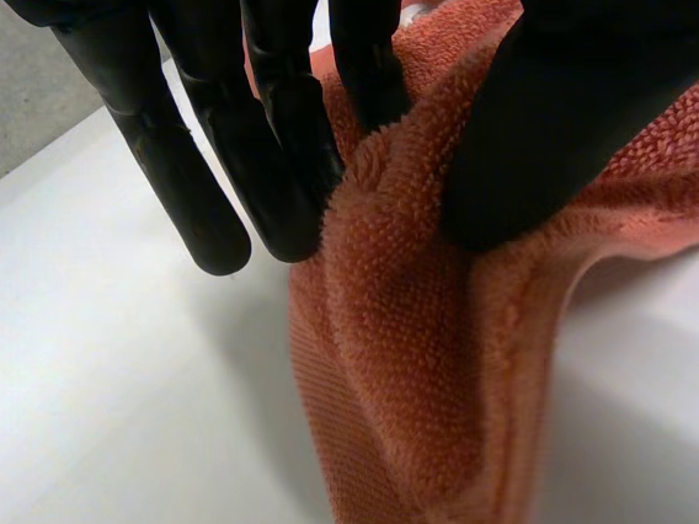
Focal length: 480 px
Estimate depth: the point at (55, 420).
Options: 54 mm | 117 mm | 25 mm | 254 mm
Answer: 254 mm
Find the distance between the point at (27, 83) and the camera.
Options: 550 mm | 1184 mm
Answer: 550 mm
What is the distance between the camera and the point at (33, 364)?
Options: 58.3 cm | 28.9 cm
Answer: 28.9 cm
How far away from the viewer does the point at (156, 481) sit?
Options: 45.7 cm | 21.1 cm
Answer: 21.1 cm
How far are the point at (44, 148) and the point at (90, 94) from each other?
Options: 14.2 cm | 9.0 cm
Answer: 9.0 cm
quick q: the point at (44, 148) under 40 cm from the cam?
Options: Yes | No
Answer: No
